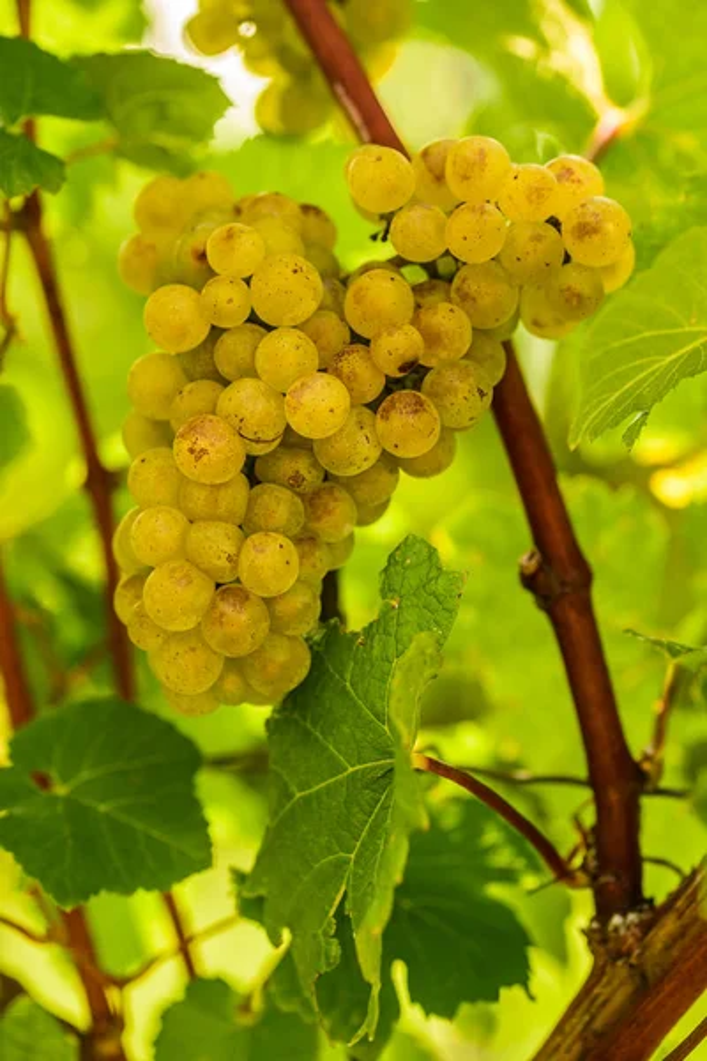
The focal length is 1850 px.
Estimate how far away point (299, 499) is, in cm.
38.0
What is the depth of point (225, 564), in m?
0.371
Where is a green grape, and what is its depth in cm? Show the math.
Position in the image: (235, 621)
Opposite edges: (228, 656), (243, 586)
Span in the image = sqrt((243 - 228)^2 + (656 - 586)^2) = 72 px
True span: about 1.4 cm
Distance = focal length * true span / span in the image = 1850 * 1.4 / 72 = 36.0 cm
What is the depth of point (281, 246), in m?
0.387
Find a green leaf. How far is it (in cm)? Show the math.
Position in the image: (352, 771)
Opposite edges: (303, 984), (412, 538)
Span in the image = sqrt((412 - 303)^2 + (984 - 538)^2) = 459 px
True span: about 9.5 cm
Distance = focal length * true span / span in the image = 1850 * 9.5 / 459 = 38.3 cm
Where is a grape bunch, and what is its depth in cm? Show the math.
Position in the image: (322, 381)
Opposite edges: (126, 625), (502, 147)
Span in the image = sqrt((502 - 126)^2 + (625 - 147)^2) = 608 px
True span: about 12.5 cm
Distance = focal length * true span / span in the image = 1850 * 12.5 / 608 = 38.0 cm
